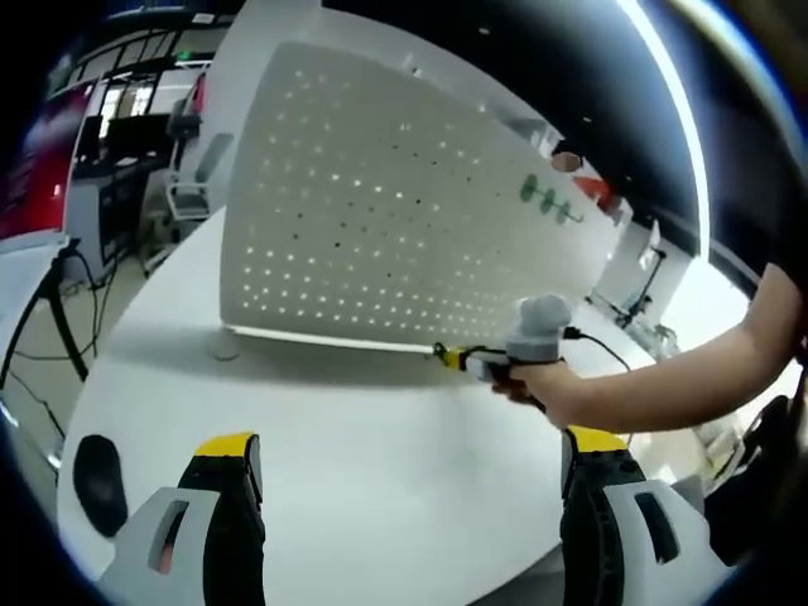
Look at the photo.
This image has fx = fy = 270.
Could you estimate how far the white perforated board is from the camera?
0.287m

